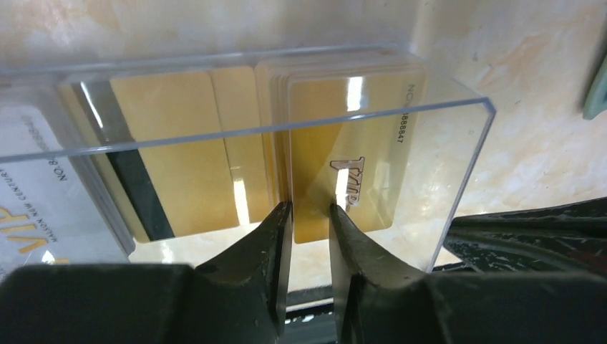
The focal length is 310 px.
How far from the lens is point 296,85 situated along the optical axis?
114 mm

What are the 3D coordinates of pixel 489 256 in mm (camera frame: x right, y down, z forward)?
(66, 31, 112)

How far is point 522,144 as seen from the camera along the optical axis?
0.194 meters

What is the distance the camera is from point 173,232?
0.528 feet

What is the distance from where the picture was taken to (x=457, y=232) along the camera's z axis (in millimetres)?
125

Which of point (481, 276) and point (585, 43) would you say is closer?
point (481, 276)

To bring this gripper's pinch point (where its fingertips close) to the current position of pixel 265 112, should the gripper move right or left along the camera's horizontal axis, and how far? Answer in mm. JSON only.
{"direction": "left", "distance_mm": 18}

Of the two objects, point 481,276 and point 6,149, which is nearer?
point 481,276

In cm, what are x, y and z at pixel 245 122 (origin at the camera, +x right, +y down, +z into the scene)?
(-2.8, -2.2, 14.0)

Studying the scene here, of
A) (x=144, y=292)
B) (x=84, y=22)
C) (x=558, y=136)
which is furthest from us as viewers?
(x=558, y=136)

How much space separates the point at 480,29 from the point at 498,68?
27 millimetres

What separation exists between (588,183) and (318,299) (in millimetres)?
232

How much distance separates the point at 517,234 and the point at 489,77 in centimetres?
9.1

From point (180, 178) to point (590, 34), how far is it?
0.216 meters

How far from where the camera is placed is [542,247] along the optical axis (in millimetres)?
94

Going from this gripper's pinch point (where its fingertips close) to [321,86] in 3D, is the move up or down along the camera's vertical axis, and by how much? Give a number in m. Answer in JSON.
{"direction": "up", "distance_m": 0.051}

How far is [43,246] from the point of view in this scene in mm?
128

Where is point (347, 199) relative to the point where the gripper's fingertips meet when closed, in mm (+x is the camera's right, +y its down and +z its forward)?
(19, -6, 0)

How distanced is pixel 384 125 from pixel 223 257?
0.083 metres

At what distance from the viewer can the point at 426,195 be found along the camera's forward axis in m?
0.212

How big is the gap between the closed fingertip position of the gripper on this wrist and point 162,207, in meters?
0.071

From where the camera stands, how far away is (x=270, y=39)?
12.4cm

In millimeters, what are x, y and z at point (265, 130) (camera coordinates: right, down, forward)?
(-18, -18, 132)

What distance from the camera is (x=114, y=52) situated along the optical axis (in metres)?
0.115

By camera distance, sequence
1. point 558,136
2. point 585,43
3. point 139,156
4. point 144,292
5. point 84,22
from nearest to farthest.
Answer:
point 144,292, point 84,22, point 139,156, point 585,43, point 558,136

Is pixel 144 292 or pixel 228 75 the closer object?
pixel 144 292

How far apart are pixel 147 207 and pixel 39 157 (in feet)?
0.162
